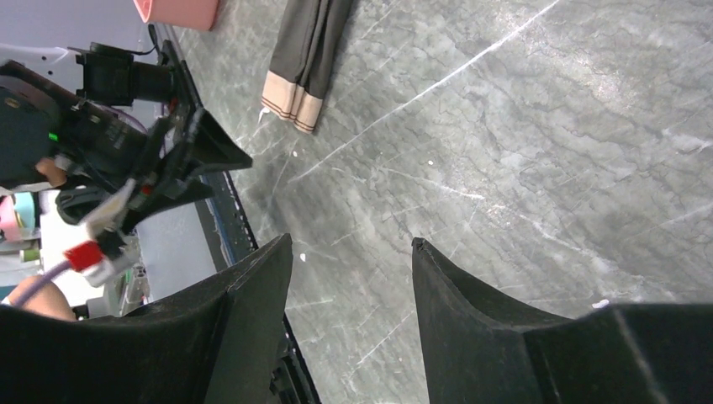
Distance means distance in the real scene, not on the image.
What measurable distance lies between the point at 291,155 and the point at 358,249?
13.5cm

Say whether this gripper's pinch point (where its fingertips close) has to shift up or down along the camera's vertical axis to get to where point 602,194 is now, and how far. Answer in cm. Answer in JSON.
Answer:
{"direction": "up", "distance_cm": 2.1}

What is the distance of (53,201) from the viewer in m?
2.666

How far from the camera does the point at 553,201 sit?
19.7cm

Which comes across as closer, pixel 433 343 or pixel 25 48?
pixel 433 343

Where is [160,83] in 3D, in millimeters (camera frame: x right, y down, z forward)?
(-342, -196, 610)

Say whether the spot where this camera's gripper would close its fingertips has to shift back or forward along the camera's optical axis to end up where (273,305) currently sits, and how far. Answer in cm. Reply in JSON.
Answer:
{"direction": "back", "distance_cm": 2.9}

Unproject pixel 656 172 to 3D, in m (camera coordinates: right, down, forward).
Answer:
(0.134, -0.013, 0.164)

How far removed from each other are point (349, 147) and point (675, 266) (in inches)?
9.07

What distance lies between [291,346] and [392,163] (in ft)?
0.794

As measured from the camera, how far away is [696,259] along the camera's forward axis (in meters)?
0.155

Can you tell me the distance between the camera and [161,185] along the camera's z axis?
0.296m

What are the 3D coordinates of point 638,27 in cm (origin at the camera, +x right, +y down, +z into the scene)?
(12.8, -8.0, 16.7)

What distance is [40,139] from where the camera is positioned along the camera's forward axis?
22.7 cm

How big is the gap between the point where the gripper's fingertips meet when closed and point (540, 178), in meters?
0.121

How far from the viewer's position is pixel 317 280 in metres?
0.358

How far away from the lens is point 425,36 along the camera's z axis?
0.255 metres

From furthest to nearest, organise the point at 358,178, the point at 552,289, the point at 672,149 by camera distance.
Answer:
the point at 358,178
the point at 552,289
the point at 672,149

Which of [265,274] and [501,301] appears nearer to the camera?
[501,301]

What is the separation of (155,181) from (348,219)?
0.538 feet

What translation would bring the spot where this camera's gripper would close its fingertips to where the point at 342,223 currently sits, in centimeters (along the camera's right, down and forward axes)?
(-1.3, 0.2, 17.8)

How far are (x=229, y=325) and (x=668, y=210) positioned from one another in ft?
0.612

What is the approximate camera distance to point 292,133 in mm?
383

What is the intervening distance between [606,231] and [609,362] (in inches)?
6.92

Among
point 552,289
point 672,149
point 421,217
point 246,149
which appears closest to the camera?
point 672,149

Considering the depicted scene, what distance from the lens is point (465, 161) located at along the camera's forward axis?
0.235 meters

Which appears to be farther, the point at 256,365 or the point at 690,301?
the point at 690,301
